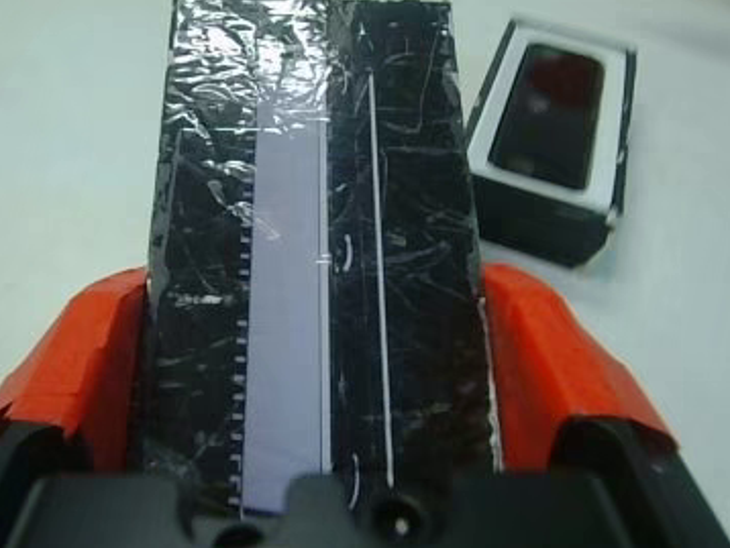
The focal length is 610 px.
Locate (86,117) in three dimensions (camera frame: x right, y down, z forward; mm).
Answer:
(-93, -52, 206)

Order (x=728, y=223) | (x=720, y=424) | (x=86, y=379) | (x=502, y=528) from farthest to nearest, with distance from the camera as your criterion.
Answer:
1. (x=728, y=223)
2. (x=720, y=424)
3. (x=86, y=379)
4. (x=502, y=528)

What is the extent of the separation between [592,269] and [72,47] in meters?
0.201

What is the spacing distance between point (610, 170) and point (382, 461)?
0.430 ft

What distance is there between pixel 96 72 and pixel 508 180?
5.98 inches

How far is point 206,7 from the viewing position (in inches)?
5.67

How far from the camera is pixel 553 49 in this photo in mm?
241

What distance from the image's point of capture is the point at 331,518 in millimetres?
53

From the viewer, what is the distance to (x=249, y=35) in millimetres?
141

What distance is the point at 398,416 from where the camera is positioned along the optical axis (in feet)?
0.336

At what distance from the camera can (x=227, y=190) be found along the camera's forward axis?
0.399ft

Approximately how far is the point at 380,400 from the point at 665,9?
316 mm

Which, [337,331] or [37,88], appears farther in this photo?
[37,88]

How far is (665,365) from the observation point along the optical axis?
0.172 meters

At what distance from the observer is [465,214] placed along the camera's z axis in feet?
0.407

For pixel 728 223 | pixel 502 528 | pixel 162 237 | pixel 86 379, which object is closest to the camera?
pixel 502 528

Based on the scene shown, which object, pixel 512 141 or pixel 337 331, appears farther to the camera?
pixel 512 141

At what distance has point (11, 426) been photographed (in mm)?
74

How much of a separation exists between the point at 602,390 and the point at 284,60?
96mm

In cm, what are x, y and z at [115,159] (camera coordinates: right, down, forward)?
(-7.9, -3.6, 19.5)

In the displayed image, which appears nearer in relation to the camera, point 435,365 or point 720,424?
point 435,365

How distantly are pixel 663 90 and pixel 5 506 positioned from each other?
0.949 ft

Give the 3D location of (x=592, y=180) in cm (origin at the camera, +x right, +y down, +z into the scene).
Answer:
(6.5, -2.7, 18.7)
